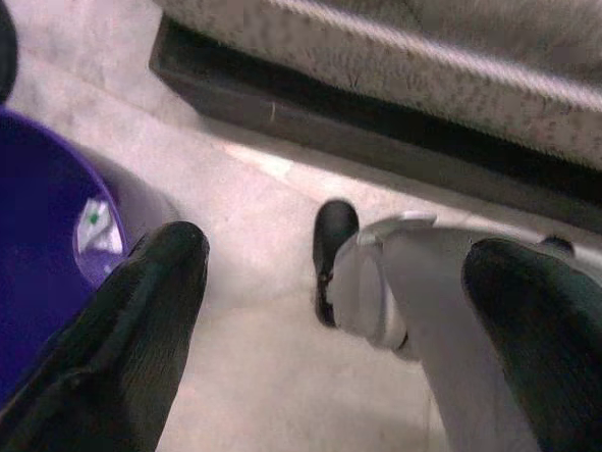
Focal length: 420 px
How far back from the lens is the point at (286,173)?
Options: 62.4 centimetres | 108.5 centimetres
62.4 centimetres
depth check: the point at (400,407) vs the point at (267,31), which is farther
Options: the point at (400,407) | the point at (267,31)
the point at (400,407)
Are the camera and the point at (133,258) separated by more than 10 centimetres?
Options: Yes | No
No
